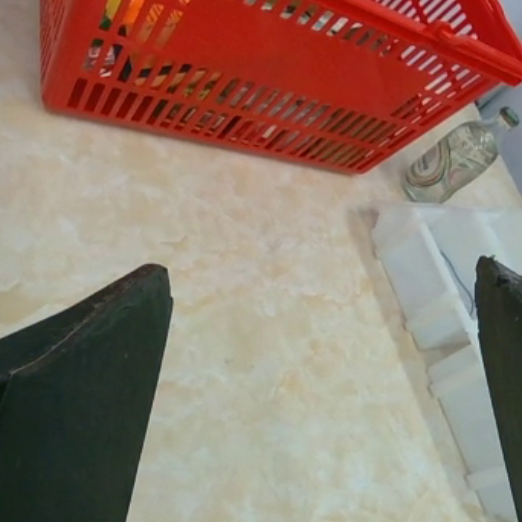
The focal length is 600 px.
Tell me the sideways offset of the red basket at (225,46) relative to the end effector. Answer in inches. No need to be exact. Left: 3 inches
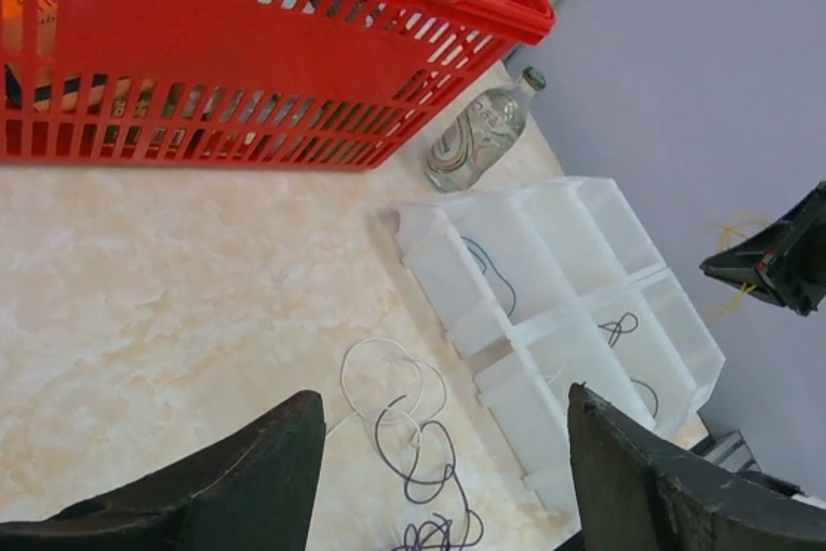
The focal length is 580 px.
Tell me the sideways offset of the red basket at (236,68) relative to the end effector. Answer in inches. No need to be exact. Left: 6 inches
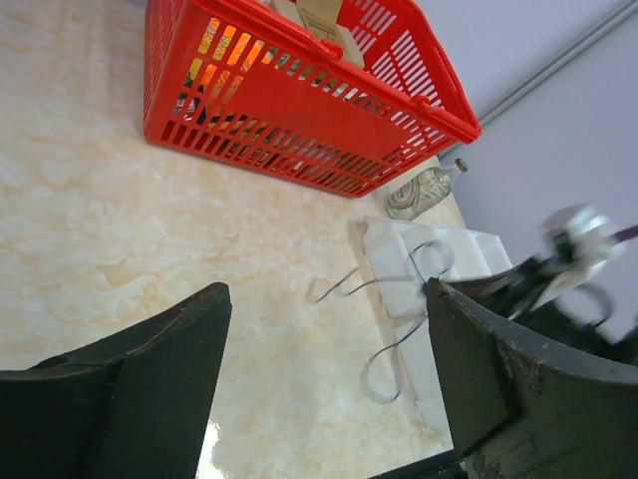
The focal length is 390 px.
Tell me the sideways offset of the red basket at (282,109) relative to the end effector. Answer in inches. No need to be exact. Left: 2 inches
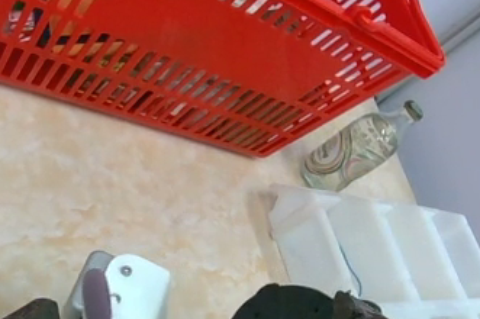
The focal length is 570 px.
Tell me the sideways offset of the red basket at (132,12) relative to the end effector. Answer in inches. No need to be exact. Left: 2 inches
